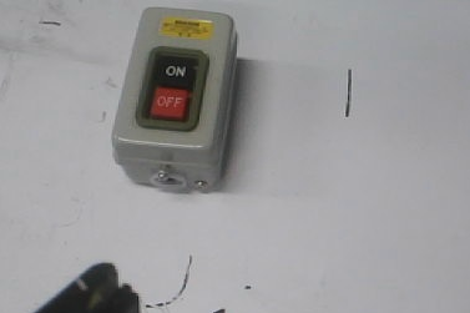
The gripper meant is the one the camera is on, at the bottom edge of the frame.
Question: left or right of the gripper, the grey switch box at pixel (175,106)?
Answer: My answer: left.

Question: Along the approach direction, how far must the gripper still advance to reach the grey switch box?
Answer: Still 21.5 cm.

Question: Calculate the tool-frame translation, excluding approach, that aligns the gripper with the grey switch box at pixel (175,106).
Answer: Go 6.8 cm left and 3.0 cm down.

